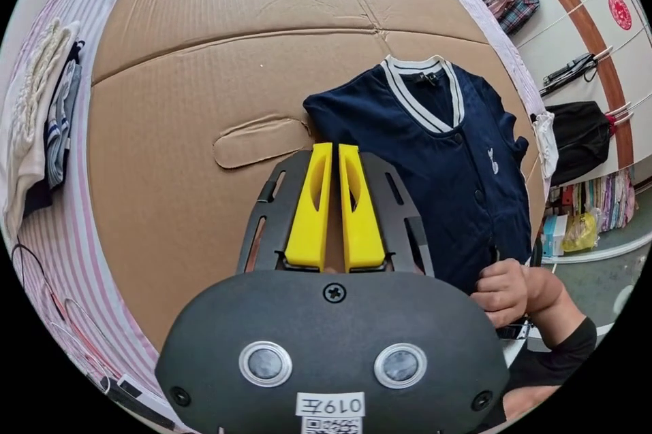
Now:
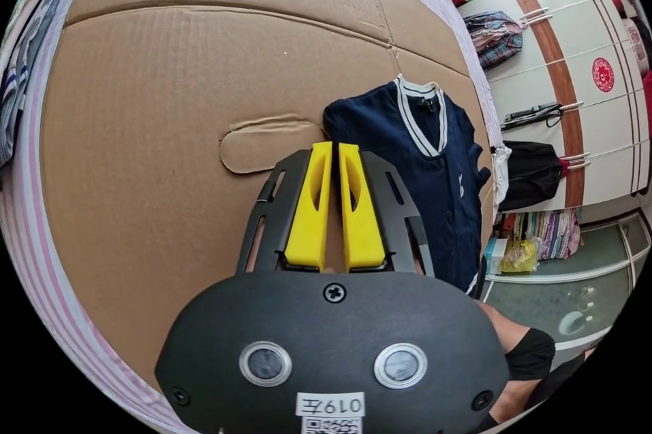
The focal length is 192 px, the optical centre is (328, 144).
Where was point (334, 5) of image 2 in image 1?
[306, 10]
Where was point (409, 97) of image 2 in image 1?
[403, 76]
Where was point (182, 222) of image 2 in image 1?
[188, 209]
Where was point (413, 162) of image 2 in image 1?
[418, 143]
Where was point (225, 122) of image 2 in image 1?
[216, 130]
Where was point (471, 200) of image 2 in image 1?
[509, 176]
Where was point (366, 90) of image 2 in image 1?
[349, 79]
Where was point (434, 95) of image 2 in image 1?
[439, 69]
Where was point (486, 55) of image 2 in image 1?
[507, 19]
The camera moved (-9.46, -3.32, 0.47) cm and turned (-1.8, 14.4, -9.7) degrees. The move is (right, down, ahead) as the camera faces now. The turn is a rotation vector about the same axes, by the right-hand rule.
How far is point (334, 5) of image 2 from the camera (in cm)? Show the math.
In image 1: (306, 10)
Lens distortion: too large to triangulate
Depth ~ 32.9 cm
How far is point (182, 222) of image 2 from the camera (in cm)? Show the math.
In image 1: (188, 209)
Lens distortion: too large to triangulate
Depth ~ 14.7 cm
